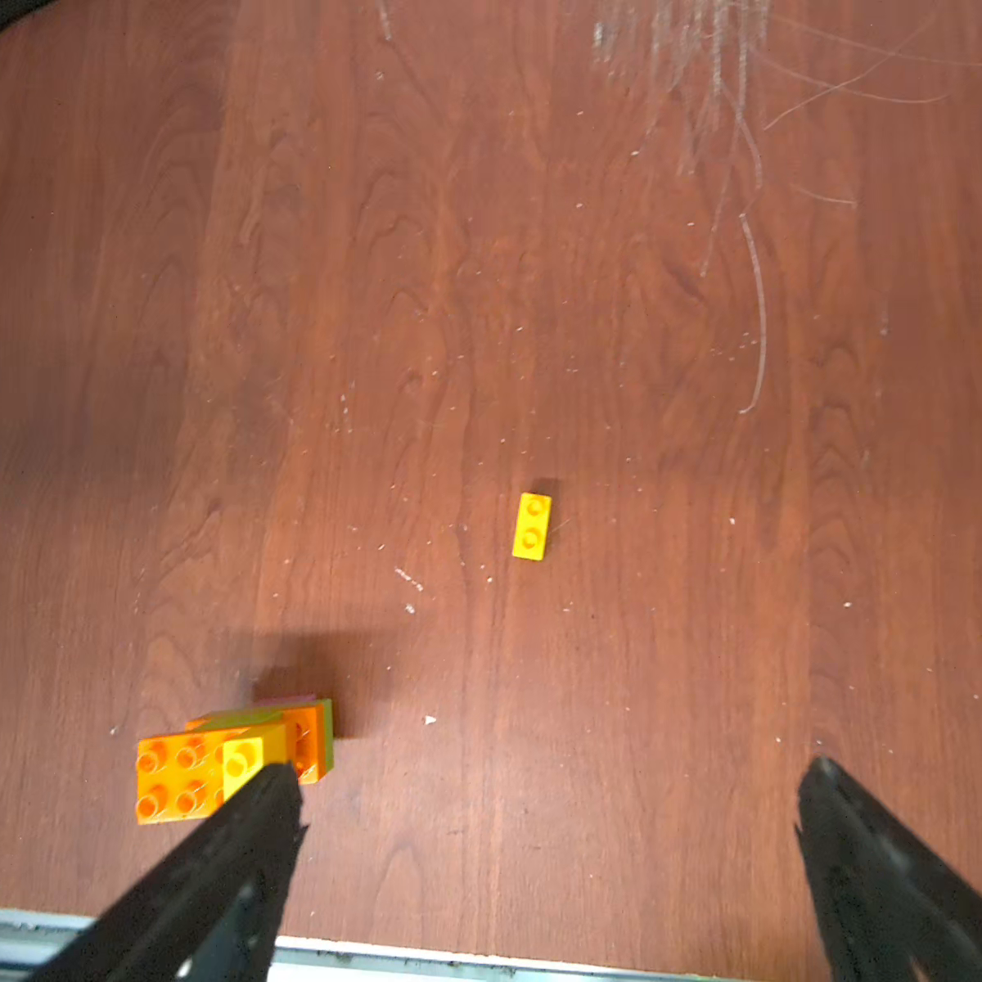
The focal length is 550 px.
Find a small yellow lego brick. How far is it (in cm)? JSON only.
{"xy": [531, 533], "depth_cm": 29.6}
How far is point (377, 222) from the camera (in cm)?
33.8
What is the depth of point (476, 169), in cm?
34.3
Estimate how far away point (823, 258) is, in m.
0.333
